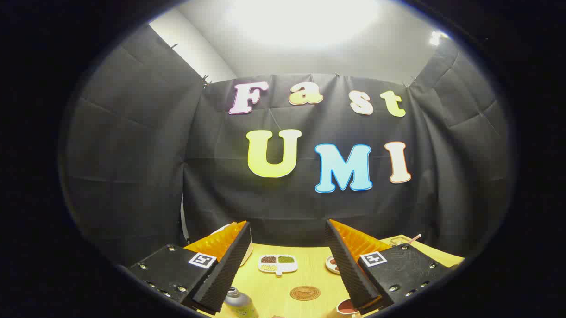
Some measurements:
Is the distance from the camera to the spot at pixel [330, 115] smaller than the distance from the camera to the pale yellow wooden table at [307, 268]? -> Nope.
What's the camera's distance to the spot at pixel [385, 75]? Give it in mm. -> 1434mm.
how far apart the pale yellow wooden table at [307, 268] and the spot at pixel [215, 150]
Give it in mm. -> 852mm.
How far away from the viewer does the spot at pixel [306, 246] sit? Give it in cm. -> 68.6cm.
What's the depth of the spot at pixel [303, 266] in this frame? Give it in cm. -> 45.3cm.
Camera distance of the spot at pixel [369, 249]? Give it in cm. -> 7.9cm.
